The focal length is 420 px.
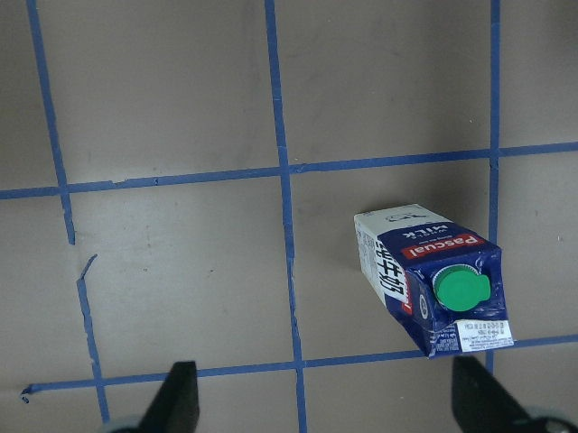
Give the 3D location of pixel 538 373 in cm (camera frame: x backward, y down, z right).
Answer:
(-52.8, 19.9, 31.3)

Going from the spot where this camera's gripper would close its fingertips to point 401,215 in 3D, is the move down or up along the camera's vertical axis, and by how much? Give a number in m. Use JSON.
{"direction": "up", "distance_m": 0.059}

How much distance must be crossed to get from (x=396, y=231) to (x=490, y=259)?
0.294 feet

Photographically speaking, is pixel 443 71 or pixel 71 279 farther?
pixel 71 279

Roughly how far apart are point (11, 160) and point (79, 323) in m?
0.199

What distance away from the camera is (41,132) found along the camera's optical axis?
0.448 metres

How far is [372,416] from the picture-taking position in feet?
1.745

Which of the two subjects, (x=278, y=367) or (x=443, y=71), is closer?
(x=443, y=71)

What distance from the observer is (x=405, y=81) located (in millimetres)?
450

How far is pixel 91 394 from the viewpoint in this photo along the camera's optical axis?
51.3 centimetres

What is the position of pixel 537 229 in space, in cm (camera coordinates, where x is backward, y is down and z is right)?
(-48.9, 1.5, 28.8)

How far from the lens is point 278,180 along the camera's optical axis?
467mm

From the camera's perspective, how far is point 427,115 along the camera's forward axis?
45.9cm

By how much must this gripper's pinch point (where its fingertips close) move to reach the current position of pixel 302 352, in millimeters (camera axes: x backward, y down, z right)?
(-350, 108, 2)

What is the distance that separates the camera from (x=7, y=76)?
0.436 m

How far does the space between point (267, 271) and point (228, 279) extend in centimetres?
4.6

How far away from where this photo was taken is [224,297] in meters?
0.493

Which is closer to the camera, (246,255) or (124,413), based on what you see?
(246,255)

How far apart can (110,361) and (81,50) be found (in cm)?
35.3

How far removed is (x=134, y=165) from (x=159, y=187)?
0.116 ft

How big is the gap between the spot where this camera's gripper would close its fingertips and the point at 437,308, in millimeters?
168

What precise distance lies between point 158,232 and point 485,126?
0.383m

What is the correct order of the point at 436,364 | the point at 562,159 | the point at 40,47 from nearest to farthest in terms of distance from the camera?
the point at 40,47 < the point at 562,159 < the point at 436,364

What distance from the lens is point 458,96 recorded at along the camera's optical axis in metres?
0.456

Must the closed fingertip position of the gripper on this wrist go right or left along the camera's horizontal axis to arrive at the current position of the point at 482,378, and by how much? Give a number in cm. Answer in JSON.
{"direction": "right", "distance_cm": 4.6}

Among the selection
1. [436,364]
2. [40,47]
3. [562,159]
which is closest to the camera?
[40,47]

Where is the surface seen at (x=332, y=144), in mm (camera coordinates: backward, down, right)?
(-462, -79, 46)
